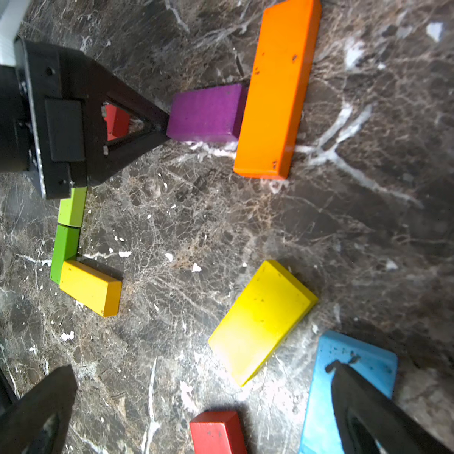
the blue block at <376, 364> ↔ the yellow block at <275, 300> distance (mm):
46
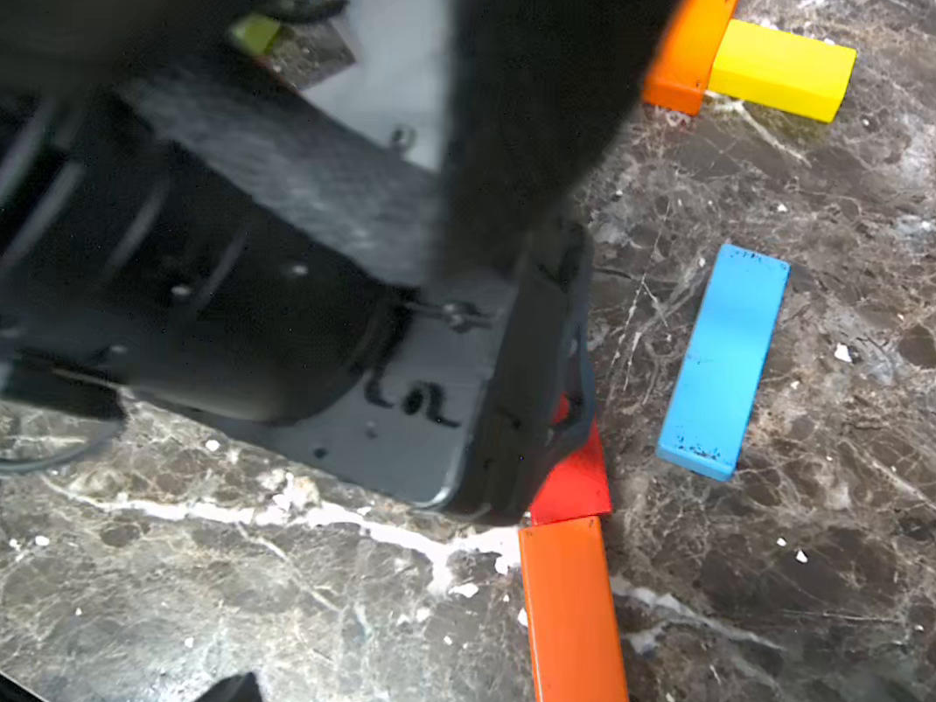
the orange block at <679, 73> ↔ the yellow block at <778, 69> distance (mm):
46
